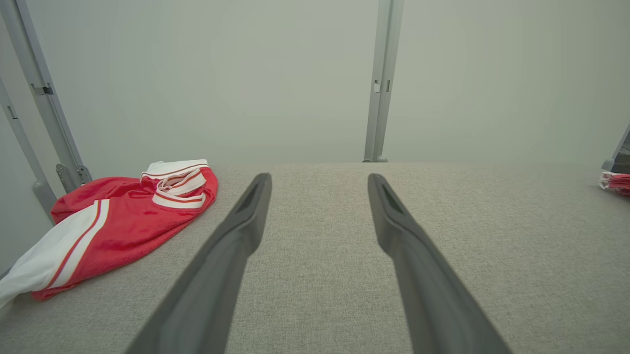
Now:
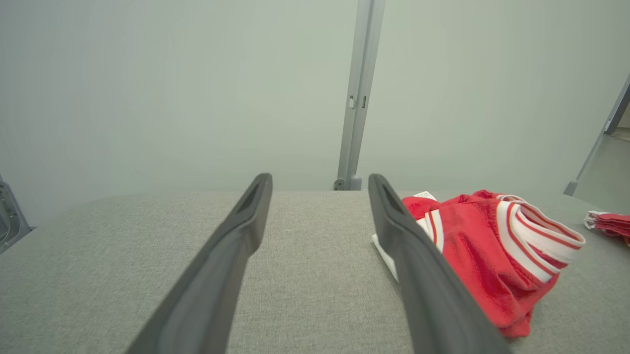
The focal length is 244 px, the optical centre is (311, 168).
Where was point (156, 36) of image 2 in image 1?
[205, 33]
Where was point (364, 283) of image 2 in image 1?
hidden
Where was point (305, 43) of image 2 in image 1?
[333, 31]
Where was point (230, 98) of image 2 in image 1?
[267, 85]
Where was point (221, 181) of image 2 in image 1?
[260, 160]
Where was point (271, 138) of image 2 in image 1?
[303, 120]
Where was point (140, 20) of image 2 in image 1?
[192, 20]
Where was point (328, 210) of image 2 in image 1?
[355, 171]
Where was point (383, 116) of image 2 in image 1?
[407, 97]
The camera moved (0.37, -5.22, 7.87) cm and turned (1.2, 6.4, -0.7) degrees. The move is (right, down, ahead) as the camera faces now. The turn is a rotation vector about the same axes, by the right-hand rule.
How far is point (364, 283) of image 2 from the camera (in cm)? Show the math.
Same point in image 1: hidden, so can't triangulate
Estimated depth ≈ 26.8 cm
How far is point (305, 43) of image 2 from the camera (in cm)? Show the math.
Same point in image 1: (333, 31)
Lens distortion: small
Corrected for the turn = (333, 31) rotated by (-1.2, -6.4, 0.7) degrees = (307, 38)
Shift in y = 38 - 43 = -5 px, too small to triangulate
Estimated depth ≈ 62.4 cm
